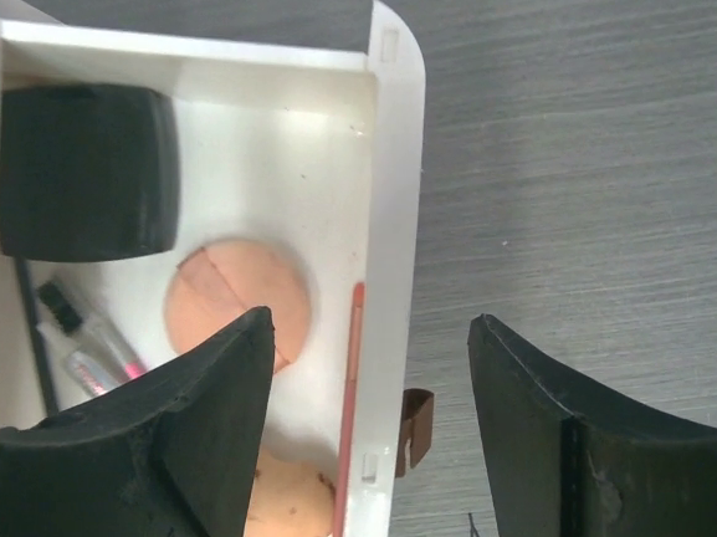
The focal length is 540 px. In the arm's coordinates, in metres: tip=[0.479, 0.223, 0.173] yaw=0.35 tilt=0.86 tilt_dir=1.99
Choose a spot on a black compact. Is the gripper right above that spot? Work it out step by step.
Black compact: pixel (88, 134)
Where the gripper would land: (370, 323)
Gap right in the picture ~ -0.108 m
Gap up in the picture ~ 0.063 m
Picture right, in the arm's axes = (cos(yaw), sin(yaw)) = (cos(0.35), sin(0.35)) = (0.939, 0.343)
Picture up, in the arm's axes = (-sin(yaw), cos(yaw)) = (-0.343, 0.939)
Move = gap right * picture right + gap up * picture up = -0.108 * (0.939, 0.343) + 0.063 * (-0.343, 0.939) = (-0.123, 0.022) m
Goal = tip + move = (0.479, 0.223) + (-0.123, 0.022) = (0.356, 0.245) m
Length of the move = sqrt((-0.123)**2 + 0.022**2) = 0.125 m
Lined up (within 0.02 m)? 0.125 >= 0.02, so no
